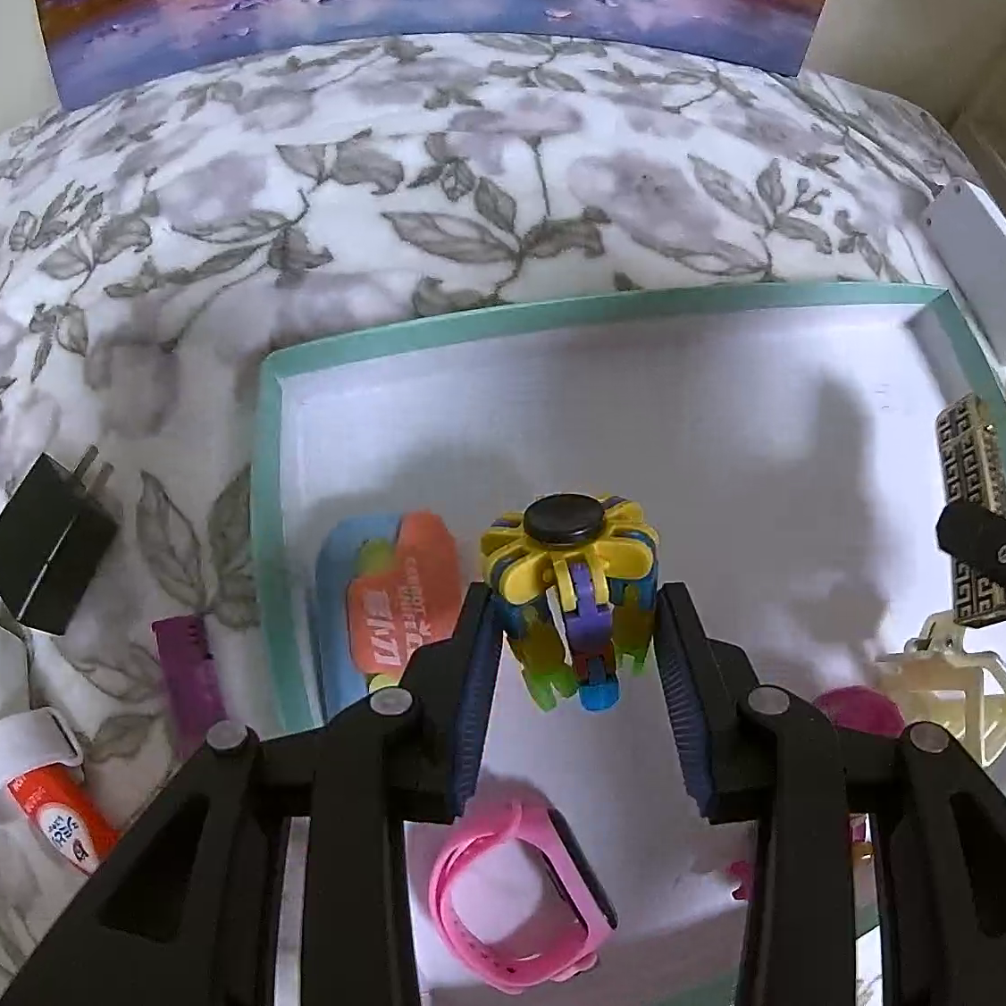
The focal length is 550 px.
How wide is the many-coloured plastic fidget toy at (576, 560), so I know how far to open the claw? About 3.1 centimetres
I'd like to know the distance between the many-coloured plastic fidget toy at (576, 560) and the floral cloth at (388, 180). About 20.1 centimetres
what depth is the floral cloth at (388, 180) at About 21.5 centimetres
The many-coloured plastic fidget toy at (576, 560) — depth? About 10.2 centimetres
